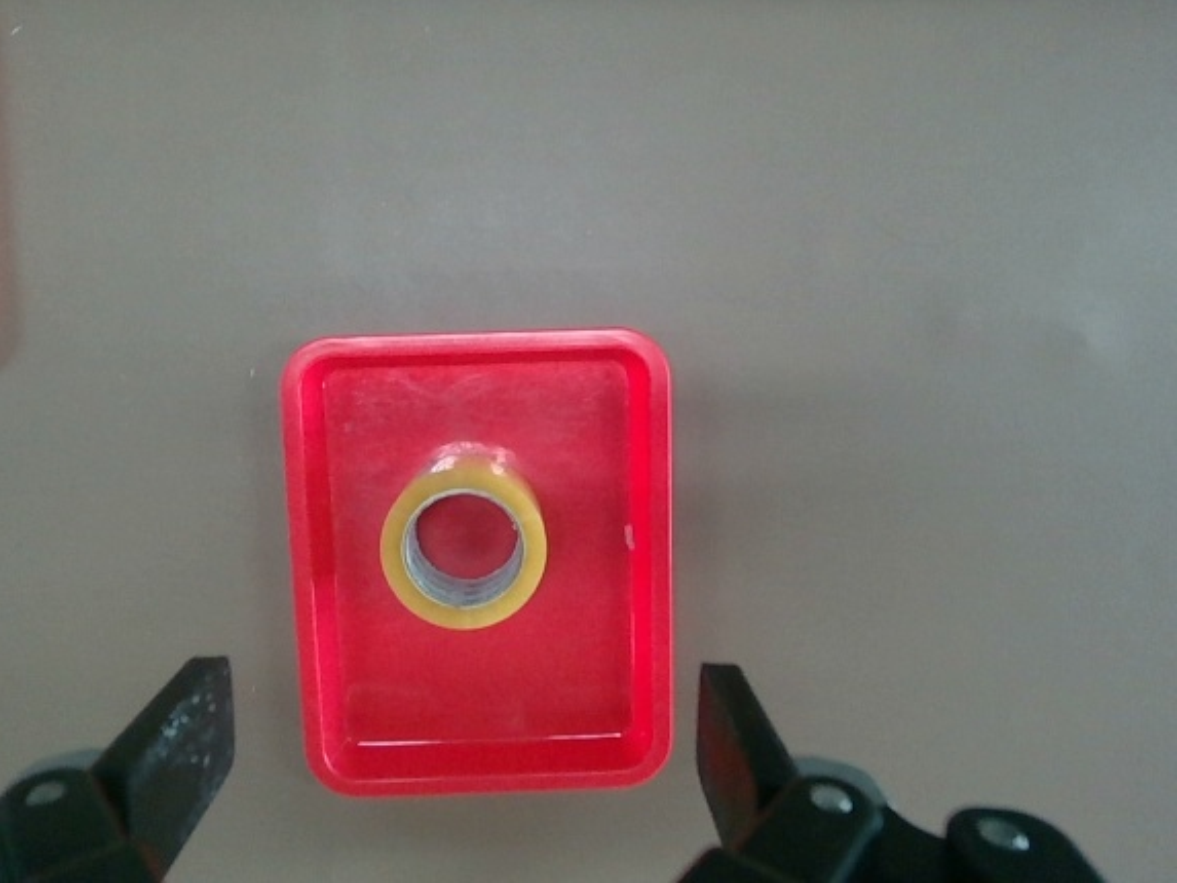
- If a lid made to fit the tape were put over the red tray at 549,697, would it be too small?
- yes
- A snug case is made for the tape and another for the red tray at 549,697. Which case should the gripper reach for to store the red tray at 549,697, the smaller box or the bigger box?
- the bigger box
